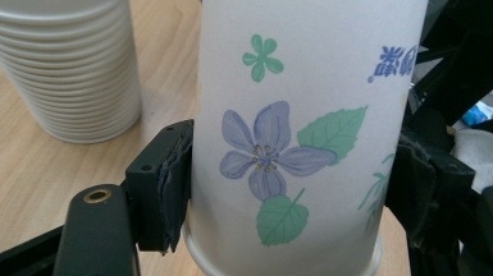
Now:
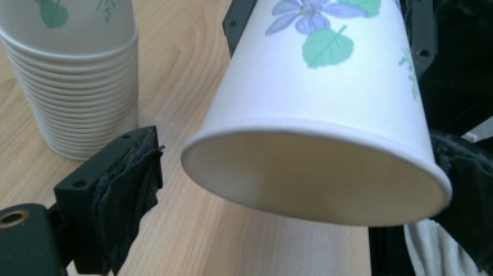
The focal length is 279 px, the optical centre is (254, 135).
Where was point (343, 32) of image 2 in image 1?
moved
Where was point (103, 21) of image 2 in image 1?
out of view
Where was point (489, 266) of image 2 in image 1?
on the gripper
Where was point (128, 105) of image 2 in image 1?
[127, 77]
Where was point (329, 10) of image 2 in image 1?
moved
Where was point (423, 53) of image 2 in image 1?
moved
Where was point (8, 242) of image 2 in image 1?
on the gripper
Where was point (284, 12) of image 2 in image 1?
moved
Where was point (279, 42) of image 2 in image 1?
moved
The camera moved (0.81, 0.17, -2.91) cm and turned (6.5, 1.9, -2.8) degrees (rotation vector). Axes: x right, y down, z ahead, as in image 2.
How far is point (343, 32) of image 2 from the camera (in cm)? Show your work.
Same point in image 1: it moved, so can't triangulate
Depth ~ 6.8 cm
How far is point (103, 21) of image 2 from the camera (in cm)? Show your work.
Same point in image 1: out of view, so can't triangulate
Depth ~ 14.5 cm
